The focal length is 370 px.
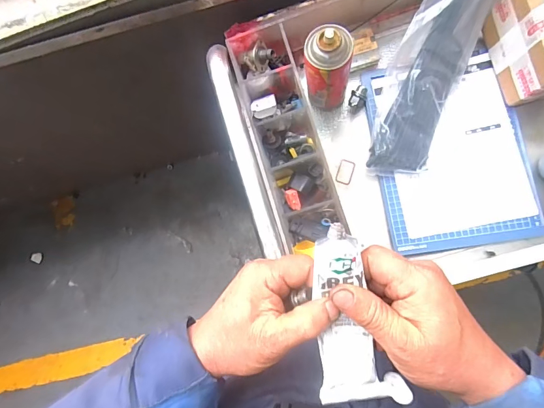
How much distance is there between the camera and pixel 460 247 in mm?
576

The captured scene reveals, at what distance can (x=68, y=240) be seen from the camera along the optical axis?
146.3 centimetres

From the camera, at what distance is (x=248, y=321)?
27.3 cm

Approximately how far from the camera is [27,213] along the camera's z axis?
1.419 metres

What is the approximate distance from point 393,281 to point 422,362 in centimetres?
5.5

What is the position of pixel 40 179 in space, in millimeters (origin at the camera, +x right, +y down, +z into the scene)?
(-862, -90, 1374)

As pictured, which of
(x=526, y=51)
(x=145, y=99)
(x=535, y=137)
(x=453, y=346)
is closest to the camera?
(x=453, y=346)

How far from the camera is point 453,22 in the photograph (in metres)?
0.528

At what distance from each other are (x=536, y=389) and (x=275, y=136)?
433 millimetres

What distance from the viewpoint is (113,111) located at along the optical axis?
1357 millimetres

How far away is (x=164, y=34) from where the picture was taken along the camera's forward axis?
127.4 centimetres

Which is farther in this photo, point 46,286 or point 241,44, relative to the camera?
point 46,286

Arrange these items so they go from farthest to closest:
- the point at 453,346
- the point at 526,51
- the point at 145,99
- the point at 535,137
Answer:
the point at 145,99 → the point at 535,137 → the point at 526,51 → the point at 453,346

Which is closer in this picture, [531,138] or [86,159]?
[531,138]

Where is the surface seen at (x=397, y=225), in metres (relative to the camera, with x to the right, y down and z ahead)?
(0.198, 0.034, 0.591)

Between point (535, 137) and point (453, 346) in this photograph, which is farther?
point (535, 137)

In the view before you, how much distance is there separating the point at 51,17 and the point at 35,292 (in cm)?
126.1

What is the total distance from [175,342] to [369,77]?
1.705 ft

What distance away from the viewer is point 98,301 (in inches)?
54.83

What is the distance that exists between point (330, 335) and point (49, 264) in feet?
4.925

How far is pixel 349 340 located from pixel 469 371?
82 millimetres

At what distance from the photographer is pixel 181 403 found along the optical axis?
0.279m

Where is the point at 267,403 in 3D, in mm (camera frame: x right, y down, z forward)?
(-4, 181, 340)
